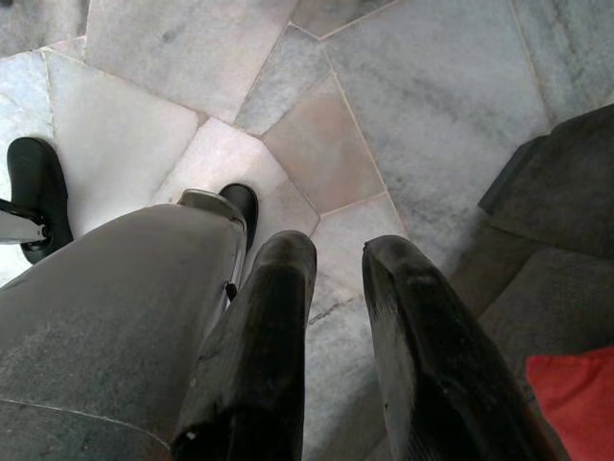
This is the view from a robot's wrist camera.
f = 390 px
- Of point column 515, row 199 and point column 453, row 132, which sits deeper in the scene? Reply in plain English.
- Looks like point column 453, row 132.
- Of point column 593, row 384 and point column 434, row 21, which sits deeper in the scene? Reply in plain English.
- Looks like point column 434, row 21.
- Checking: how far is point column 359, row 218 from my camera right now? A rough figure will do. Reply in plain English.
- It's 644 mm away.
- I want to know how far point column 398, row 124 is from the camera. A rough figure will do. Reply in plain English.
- About 619 mm.
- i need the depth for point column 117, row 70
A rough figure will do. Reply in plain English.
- It's 571 mm away.
